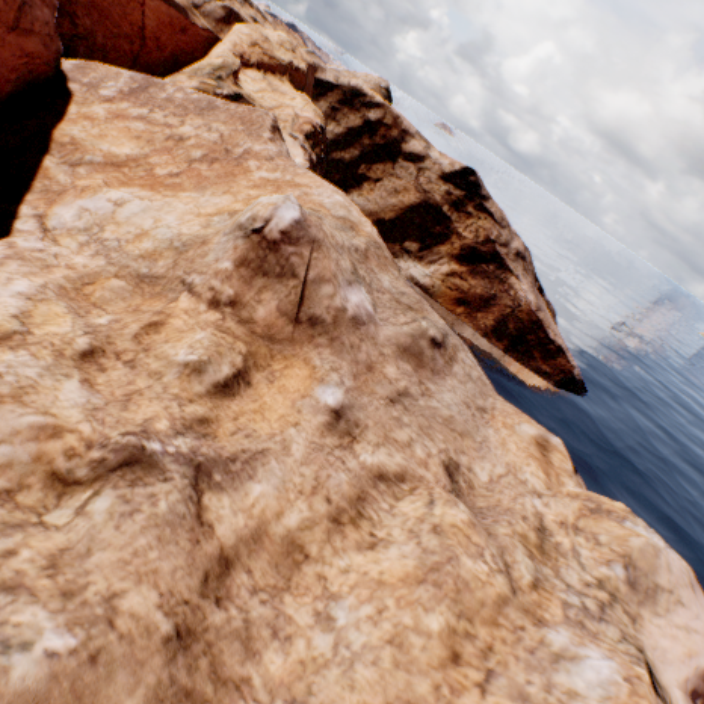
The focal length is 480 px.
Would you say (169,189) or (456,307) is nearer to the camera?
(169,189)

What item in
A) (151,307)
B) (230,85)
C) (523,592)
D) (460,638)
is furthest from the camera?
(230,85)

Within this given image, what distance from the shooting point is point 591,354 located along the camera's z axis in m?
59.5

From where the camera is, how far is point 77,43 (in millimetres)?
25482

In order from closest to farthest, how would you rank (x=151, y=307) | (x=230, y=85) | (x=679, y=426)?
(x=151, y=307)
(x=230, y=85)
(x=679, y=426)

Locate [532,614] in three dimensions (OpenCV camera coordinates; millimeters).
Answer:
(3189, 4704, 9202)

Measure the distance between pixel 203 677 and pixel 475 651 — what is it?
4406mm

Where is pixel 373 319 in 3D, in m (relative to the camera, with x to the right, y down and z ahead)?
(0.55, -0.91, 13.44)

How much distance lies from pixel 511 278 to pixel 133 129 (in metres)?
33.6

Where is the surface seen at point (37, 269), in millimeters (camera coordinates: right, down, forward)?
(-8025, -2106, 11455)

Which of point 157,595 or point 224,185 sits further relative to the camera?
point 224,185

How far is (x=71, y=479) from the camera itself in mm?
7864

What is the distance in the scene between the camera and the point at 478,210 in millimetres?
43059

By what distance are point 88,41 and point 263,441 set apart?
28.3 meters

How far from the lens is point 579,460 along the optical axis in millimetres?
34344

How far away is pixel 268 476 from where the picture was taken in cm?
954

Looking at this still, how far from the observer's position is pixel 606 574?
422 inches

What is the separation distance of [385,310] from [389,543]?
6.71 meters

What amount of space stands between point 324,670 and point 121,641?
3.08 metres

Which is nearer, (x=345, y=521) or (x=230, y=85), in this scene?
(x=345, y=521)

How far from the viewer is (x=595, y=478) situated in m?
33.7

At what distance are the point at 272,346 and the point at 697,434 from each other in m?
62.2

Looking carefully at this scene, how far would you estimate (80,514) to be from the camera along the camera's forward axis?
23.9 ft
